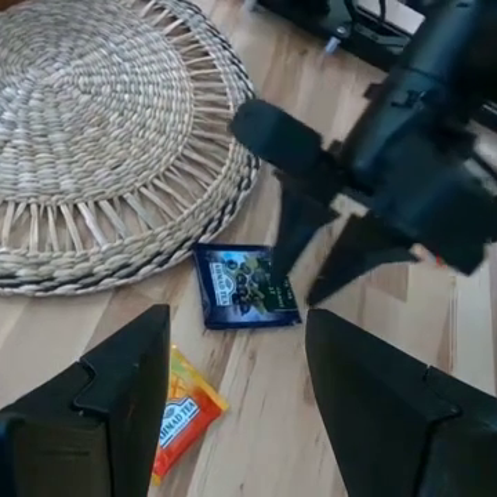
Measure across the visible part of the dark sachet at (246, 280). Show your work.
Real size: about 6.3 cm
Opposite edges: (245, 246), (249, 328)
Size in the image = sqrt((249 - 245)^2 + (328 - 246)^2) = 82 px
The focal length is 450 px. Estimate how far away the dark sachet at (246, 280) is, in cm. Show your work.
Depth = focal length * real size / size in the image = 450 * 6.3 / 82 = 34.6 cm
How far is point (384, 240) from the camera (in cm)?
28.6
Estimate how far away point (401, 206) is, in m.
0.235
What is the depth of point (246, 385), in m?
0.293
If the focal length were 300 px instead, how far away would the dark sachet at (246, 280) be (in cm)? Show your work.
Depth = focal length * real size / size in the image = 300 * 6.3 / 82 = 23.0 cm
